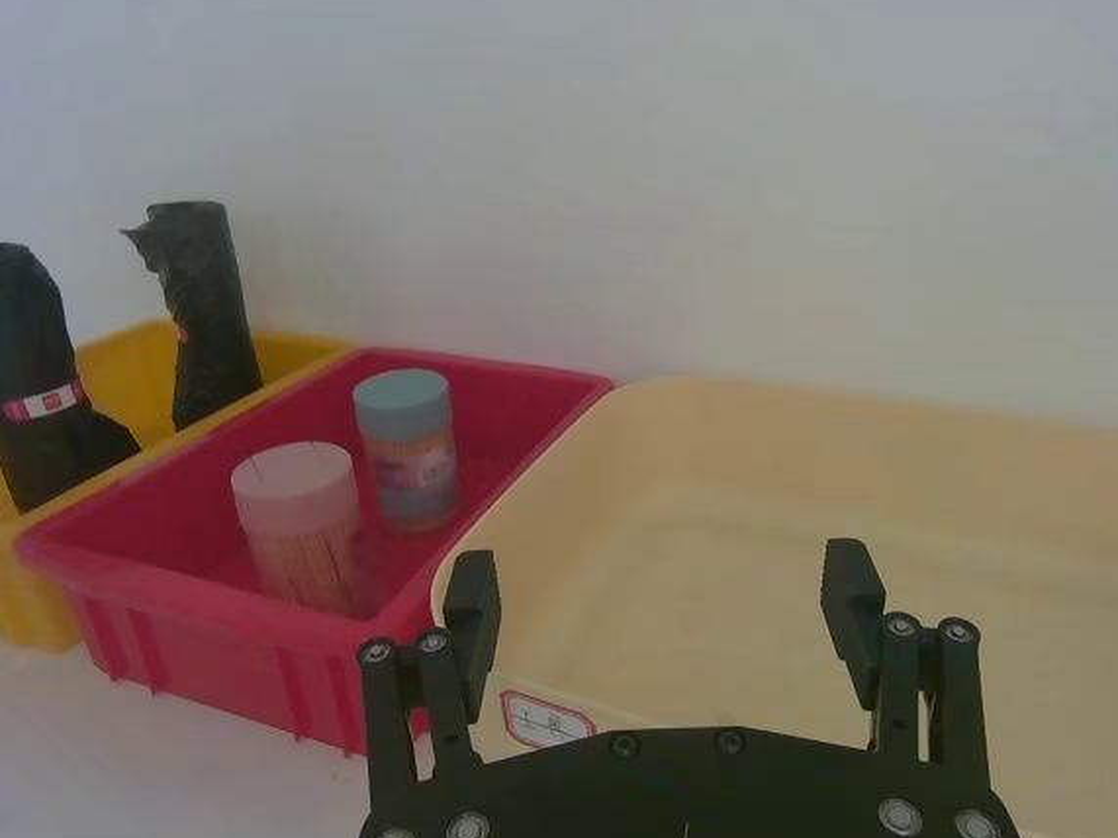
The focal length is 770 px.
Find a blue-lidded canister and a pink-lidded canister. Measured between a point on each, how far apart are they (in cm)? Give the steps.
Blue-lidded canister: pixel (402, 404), depth: about 38.9 cm
Pink-lidded canister: pixel (298, 504), depth: about 31.3 cm
Gap in the image plane: about 4.7 cm
Depth gap = 38.9 - 31.3 = 7.6 cm
Straight-line distance = sqrt(gap in the image plane^2 + depth gap^2) = sqrt(4.7^2 + 7.6^2) = 8.9 cm
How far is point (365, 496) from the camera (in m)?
0.445
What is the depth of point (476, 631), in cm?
15.1
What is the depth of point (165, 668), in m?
0.312
